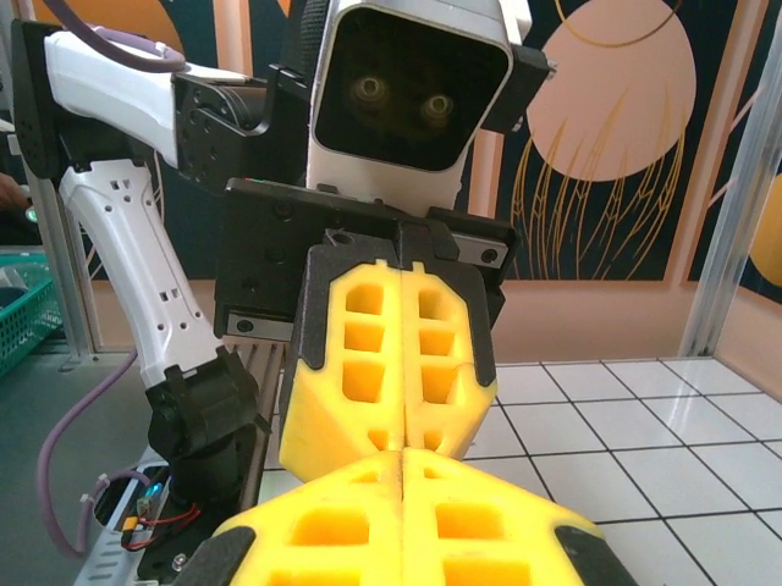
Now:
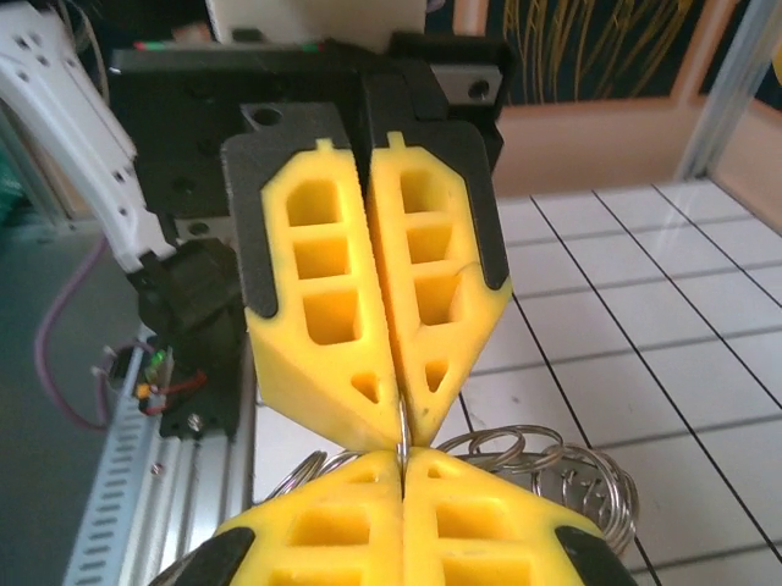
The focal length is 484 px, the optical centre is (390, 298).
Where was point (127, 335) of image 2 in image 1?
[124, 467]
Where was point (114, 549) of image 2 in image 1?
out of view
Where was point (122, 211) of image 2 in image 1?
[160, 326]
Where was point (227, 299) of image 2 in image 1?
[240, 425]
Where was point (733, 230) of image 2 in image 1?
[744, 403]
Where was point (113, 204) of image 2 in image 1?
[153, 319]
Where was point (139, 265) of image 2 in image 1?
[163, 379]
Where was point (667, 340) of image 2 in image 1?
[694, 509]
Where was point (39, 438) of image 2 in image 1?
[0, 572]
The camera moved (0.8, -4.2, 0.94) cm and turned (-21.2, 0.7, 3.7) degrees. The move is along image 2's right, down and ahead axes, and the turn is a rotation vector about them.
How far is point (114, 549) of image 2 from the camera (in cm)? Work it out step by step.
In image 1: out of view, so can't triangulate
Depth by eye ≈ 37.4 cm
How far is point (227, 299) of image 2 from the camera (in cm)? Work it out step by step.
In image 1: (240, 425)
Lens distortion: small
Corrected for the turn = (240, 425) rotated by (21.2, -0.7, -3.7) degrees = (241, 252)
Disparity in y = 252 − 299 = -47 px
Pixels from centre = 252 − 298 = -46 px
Depth = (focal length × move down − pixels from centre × move ahead) ÷ disparity = (484 × (-4.2) − (-46) × 0.94) ÷ (-47) = (-2032.8 − (-43.24)) ÷ (-47) = -1989.56 ÷ (-47) = 42.3 cm
